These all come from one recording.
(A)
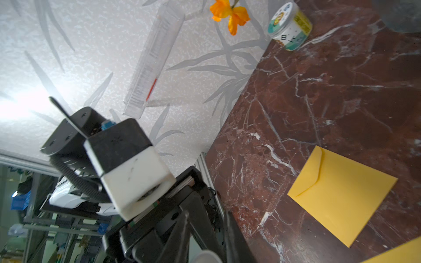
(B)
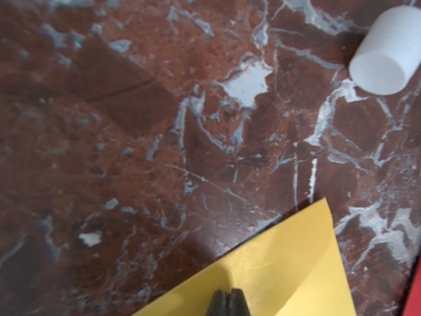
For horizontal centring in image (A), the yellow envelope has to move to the left.
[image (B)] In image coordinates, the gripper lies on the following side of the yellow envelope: left.
